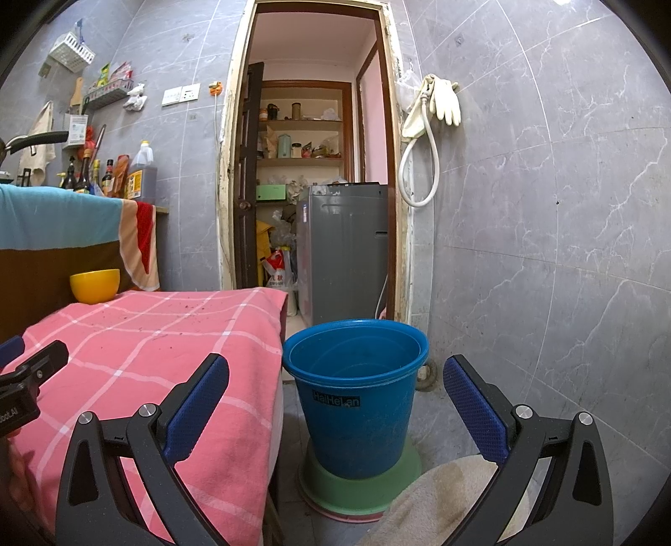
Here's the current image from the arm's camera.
How far away does the point at <397, 292> sit from the point where this was shot (mm)? Just the number. -> 1081
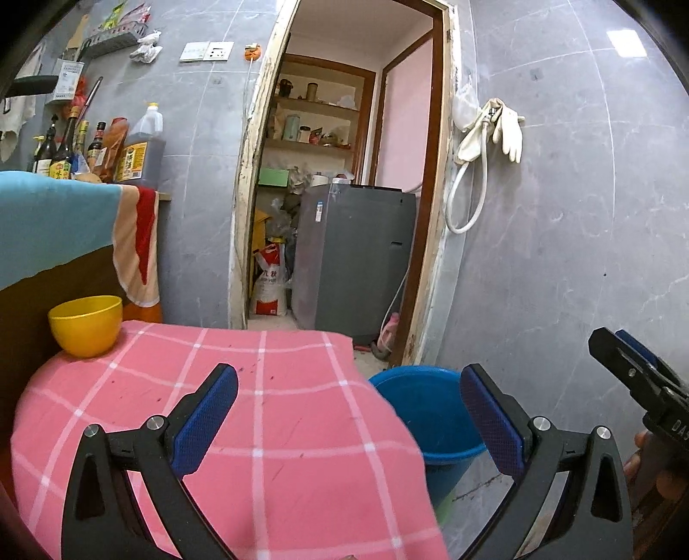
How far away does the worktop at <258, 413> sit from the point where this was shot (mm)? Just the number. -> 254
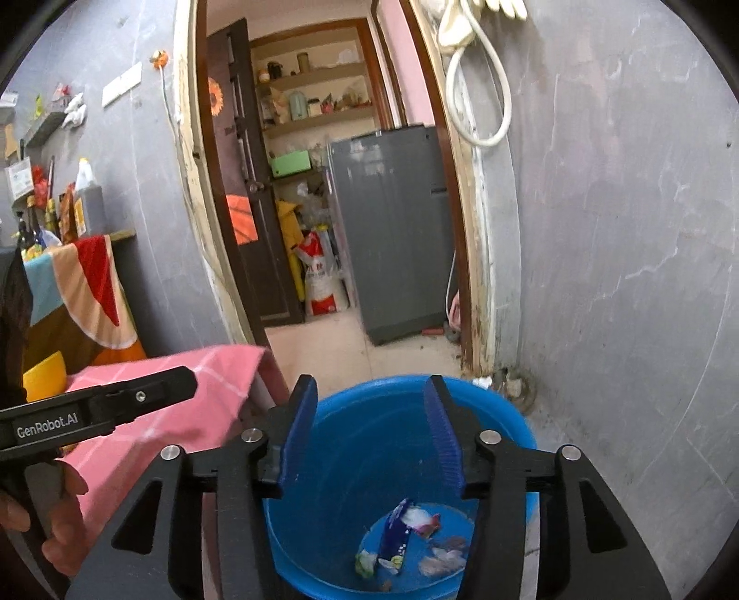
How far away does the blue bucket at <332, 466> sit from the point where this was shot (mm)? Just the number. -> 324
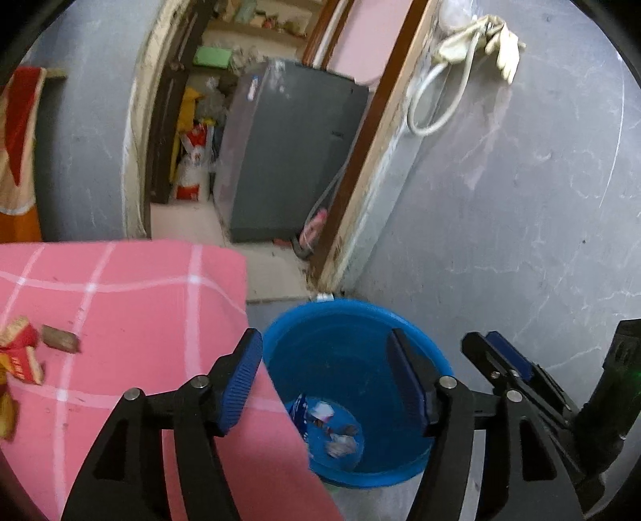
How far away does the point at <334, 306> sit from the point where this was shot (mm)? Just the number. -> 361
